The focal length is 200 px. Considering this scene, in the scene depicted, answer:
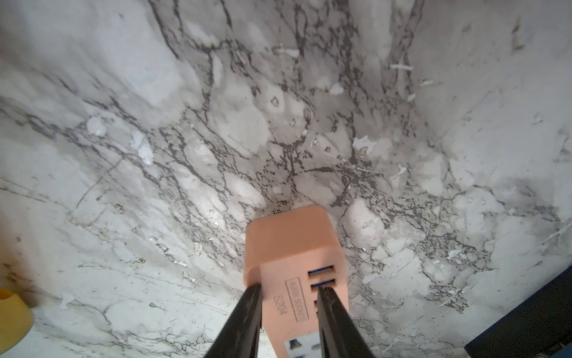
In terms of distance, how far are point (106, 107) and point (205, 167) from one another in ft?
0.142

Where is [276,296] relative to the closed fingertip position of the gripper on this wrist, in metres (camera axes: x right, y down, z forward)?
(-0.006, 0.002, 0.004)

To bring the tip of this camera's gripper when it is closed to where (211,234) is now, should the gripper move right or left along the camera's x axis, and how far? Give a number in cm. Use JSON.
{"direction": "left", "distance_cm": 4.4}

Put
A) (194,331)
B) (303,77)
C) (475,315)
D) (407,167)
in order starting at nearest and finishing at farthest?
(303,77), (407,167), (194,331), (475,315)

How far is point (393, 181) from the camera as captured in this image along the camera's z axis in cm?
11.6

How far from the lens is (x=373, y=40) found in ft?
0.273

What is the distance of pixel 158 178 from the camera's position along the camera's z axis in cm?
9.7

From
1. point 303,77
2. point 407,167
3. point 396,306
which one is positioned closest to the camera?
point 303,77

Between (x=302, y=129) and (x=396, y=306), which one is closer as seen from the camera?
(x=302, y=129)

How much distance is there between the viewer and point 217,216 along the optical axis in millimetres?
111

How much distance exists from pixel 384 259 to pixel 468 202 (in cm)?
6.5

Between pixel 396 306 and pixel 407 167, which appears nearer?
pixel 407 167

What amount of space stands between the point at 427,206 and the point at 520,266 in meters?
0.133

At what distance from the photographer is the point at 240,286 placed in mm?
138

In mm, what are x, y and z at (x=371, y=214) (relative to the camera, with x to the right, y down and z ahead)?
(51, 18, 125)

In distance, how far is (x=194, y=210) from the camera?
10.7cm

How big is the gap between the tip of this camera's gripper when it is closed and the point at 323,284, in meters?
0.019

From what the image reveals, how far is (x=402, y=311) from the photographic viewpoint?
0.180 meters

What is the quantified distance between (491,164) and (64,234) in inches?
9.49

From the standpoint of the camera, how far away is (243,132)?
9.3cm

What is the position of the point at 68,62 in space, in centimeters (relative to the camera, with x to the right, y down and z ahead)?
(-8.1, -4.1, 7.3)

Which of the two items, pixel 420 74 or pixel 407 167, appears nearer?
pixel 420 74

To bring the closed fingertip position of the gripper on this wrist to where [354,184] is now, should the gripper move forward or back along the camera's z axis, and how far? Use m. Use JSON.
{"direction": "forward", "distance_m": 0.018}

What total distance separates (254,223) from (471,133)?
127 mm

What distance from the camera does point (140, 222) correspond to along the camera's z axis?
0.349ft

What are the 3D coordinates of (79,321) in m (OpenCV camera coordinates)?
(-0.139, 0.086, 0.133)

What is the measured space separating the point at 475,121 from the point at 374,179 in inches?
2.30
